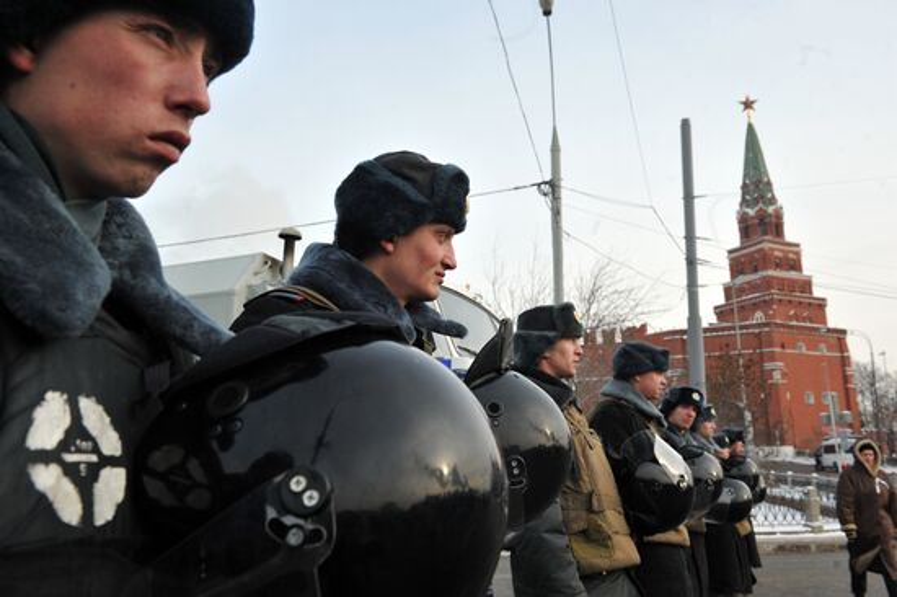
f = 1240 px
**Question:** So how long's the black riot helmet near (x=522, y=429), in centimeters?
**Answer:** ~37 centimeters

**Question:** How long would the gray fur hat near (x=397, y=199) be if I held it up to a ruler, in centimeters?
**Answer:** ~28 centimeters

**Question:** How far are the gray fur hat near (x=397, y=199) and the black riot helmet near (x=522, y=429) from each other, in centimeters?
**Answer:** ~53 centimeters

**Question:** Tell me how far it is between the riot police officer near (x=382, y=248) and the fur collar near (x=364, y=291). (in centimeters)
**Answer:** ~17 centimeters

